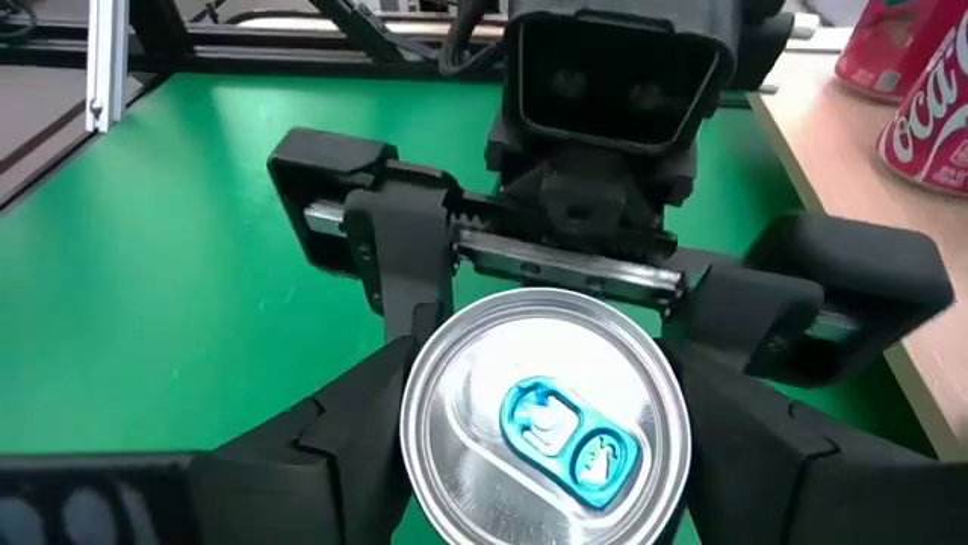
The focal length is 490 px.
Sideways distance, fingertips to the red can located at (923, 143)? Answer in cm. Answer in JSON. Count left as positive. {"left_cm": -22.4}
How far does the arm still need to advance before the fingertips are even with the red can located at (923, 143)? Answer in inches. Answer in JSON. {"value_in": 6.9}
